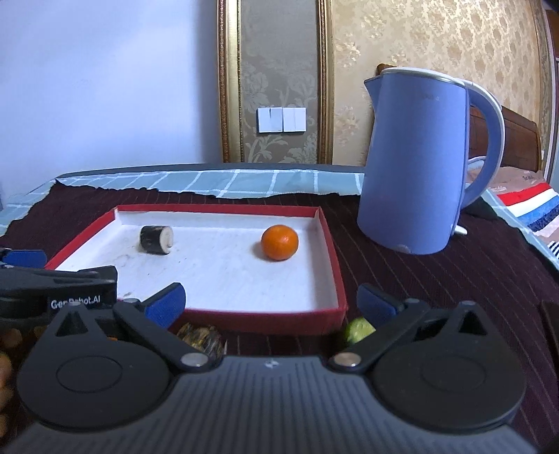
**Question:** If a radar at the camera scanned the scene, which of the blue kettle or the green fruit at (360,328) would give the shorter echo delay?
A: the green fruit B: the blue kettle
**Answer:** A

**Question:** Moving straight from the camera at a steady speed, which of the green fruit at (360,328) or the blue kettle would be reached sooner?
A: the green fruit B: the blue kettle
**Answer:** A

**Question:** Claim one: the blue kettle sits left of the orange at (280,240). Claim two: the blue kettle sits right of the orange at (280,240). Which claim is false, the first claim or the second claim?
A: the second claim B: the first claim
**Answer:** B

**Question:** If you traced a finger across the picture starting from its left side, would it hit the blue kettle after the orange at (280,240)?
A: no B: yes
**Answer:** B

